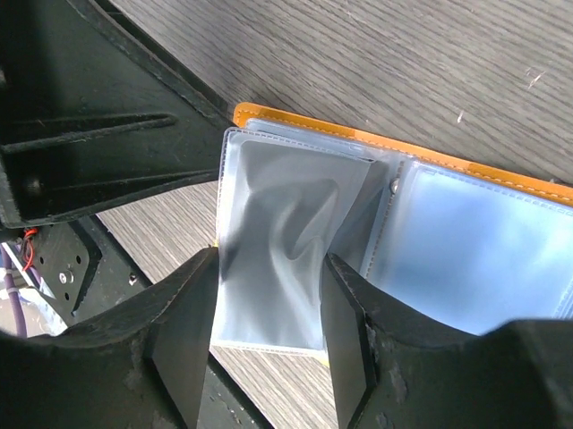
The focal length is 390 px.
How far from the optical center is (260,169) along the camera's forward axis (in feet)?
0.428

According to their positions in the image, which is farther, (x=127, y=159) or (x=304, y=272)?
(x=304, y=272)

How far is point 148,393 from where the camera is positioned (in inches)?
2.77

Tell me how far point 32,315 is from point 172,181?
11.82 inches

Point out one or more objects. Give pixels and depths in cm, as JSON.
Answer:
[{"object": "card holder", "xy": [500, 259], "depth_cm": 12.3}]

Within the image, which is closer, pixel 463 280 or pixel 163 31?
pixel 463 280

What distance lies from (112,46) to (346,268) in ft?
0.307

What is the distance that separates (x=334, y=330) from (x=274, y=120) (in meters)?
0.092

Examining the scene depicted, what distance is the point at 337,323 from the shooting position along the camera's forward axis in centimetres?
11.1

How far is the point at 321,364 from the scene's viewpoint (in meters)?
0.182

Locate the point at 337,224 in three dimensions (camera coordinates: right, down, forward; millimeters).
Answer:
(19, 4, 142)

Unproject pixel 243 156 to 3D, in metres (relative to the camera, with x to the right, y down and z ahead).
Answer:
(-0.014, -0.019, 0.129)

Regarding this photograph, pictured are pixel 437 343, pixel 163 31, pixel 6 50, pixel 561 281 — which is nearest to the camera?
pixel 437 343

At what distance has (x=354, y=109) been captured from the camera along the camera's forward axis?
0.152m

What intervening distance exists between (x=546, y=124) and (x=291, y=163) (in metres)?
0.080

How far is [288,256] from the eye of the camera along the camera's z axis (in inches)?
5.69

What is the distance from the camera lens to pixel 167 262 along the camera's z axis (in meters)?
0.230

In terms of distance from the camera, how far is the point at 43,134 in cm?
10.2
